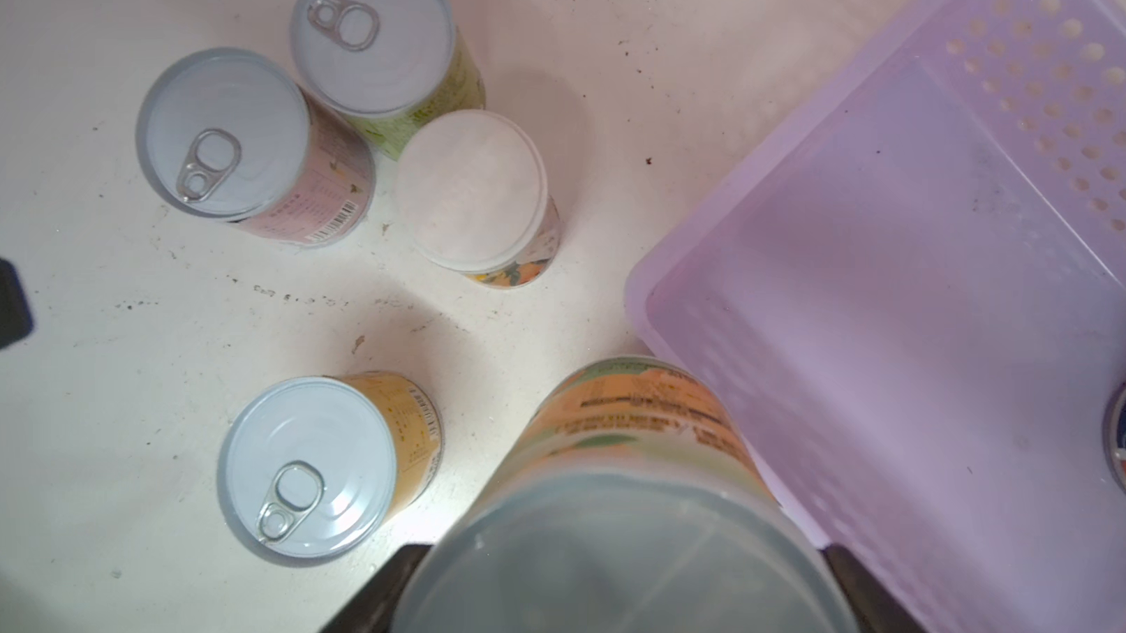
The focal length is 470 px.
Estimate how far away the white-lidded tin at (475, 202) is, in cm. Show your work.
Real span ≈ 6.3 cm
Opposite edges: (404, 226), (548, 178)
Span in pixels = √((548 − 404)² + (226 − 178)²) = 152 px
Depth = focal length × real span / span in pixels = 470 × 6.3 / 152 = 19.5 cm
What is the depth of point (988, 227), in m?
0.289
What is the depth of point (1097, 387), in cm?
28.5
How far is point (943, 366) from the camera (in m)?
0.281
